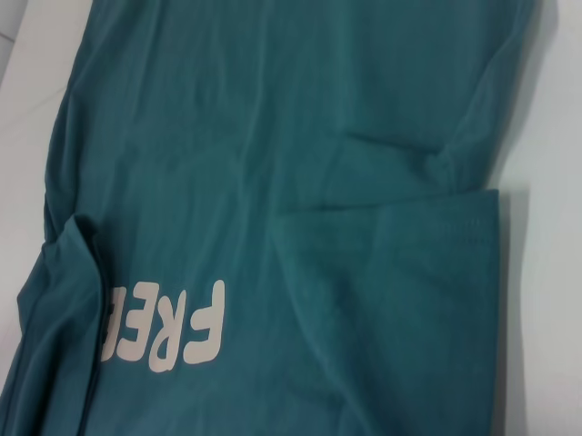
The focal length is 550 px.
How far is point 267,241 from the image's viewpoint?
31.5 centimetres

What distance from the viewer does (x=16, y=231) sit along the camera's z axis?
619mm

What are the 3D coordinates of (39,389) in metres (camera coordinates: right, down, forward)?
(-0.200, 0.131, 0.434)

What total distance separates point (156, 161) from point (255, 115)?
0.373 ft

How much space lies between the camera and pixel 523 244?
0.22 meters

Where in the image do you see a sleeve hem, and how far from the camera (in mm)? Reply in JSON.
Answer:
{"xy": [401, 227], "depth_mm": 250}

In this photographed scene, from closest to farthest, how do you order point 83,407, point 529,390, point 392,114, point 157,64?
point 529,390 < point 392,114 < point 83,407 < point 157,64

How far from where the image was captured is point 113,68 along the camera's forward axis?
57.2 cm

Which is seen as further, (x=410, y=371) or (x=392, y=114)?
(x=392, y=114)

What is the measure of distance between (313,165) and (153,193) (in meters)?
0.17

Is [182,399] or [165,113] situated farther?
[165,113]

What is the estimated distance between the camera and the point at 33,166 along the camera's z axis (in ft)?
2.14

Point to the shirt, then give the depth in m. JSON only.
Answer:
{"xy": [274, 137], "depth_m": 0.341}

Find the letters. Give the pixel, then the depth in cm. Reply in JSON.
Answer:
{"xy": [169, 331], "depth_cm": 35.3}

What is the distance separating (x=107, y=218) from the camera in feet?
1.52

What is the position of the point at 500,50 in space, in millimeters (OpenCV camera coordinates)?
(91, -76, 246)

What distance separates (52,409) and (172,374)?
14.5cm

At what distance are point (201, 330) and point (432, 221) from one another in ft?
0.53

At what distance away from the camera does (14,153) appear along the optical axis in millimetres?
722

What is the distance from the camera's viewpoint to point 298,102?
33.5cm
